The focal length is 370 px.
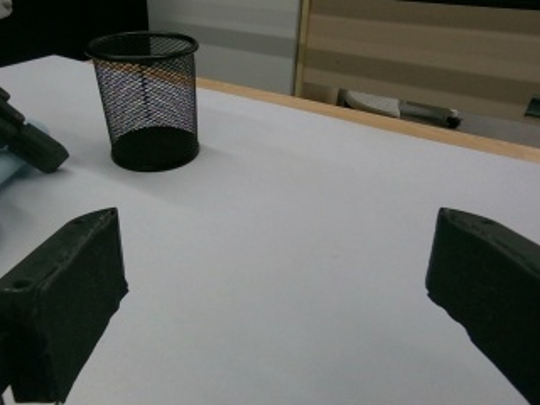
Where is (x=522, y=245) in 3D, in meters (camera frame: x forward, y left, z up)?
(0.079, -0.052, -0.009)

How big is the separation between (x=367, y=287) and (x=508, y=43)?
126.1 cm

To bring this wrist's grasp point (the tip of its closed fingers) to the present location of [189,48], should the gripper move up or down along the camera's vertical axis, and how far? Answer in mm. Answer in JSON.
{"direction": "up", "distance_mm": 128}

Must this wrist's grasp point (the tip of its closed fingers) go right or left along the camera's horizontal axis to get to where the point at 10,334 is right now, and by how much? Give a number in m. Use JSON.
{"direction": "left", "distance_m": 0.044}

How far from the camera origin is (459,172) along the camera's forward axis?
34.0 centimetres

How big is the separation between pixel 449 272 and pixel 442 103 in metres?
1.424

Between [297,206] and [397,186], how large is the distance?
0.093 meters

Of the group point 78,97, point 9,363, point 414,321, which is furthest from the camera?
point 78,97

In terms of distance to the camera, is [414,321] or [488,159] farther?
[488,159]

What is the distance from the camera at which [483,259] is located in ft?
0.272

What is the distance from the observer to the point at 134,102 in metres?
0.277

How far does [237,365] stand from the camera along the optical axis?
0.173 metres

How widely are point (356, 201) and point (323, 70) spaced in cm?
128.4

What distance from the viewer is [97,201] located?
27.3 centimetres

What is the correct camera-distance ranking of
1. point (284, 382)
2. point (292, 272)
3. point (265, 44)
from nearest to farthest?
point (284, 382), point (292, 272), point (265, 44)

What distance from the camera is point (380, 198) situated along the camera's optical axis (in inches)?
11.79

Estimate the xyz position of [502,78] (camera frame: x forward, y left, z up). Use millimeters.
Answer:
(1213, -732, 394)

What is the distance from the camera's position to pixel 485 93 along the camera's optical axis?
49.74 inches

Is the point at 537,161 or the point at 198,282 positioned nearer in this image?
the point at 198,282

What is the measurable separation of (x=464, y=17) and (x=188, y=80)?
1196 mm

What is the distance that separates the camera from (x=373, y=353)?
7.26 inches

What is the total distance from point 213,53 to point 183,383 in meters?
1.600

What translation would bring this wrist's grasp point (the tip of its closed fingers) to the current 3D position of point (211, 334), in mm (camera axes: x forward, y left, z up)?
(73, 30, -61)

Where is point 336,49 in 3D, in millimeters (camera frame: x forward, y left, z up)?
(1399, -248, 576)

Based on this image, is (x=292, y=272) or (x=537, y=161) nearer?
(x=292, y=272)

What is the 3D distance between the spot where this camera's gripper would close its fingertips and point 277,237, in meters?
0.141

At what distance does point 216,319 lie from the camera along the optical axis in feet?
0.635
